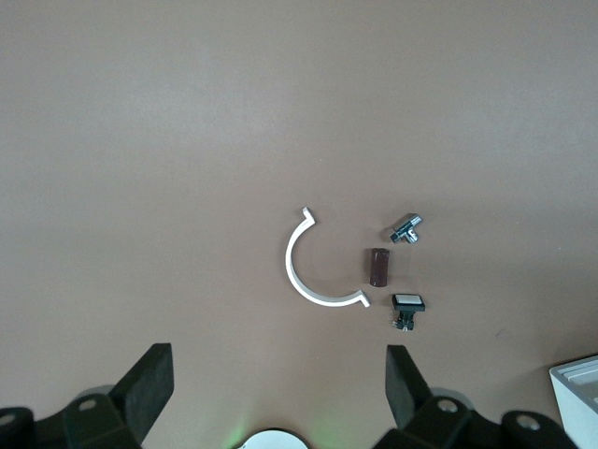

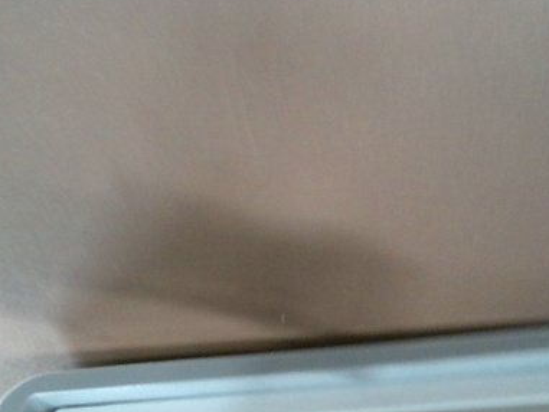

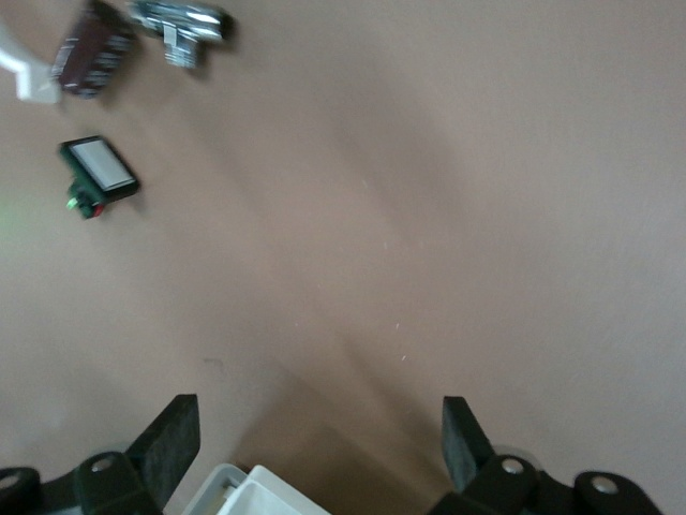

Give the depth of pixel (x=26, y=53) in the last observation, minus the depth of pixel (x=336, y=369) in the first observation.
-36.0 cm
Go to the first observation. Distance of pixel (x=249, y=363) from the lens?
68.3 cm
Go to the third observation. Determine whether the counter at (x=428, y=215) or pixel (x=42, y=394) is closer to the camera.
the counter at (x=428, y=215)
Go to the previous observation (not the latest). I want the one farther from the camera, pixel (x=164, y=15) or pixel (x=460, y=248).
pixel (x=460, y=248)
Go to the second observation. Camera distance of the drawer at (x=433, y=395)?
18.6 cm
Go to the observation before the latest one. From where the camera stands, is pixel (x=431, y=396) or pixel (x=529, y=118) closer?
pixel (x=529, y=118)
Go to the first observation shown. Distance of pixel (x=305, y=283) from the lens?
64.3 cm
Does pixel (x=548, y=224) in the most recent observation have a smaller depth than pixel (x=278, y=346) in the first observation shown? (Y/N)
Y
